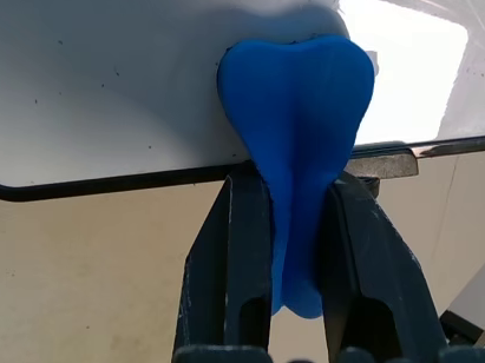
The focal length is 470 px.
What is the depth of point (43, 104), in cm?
11.0
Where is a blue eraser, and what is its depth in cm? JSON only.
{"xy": [296, 99], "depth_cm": 10.4}
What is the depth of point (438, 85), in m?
0.122
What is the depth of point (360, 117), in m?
0.105
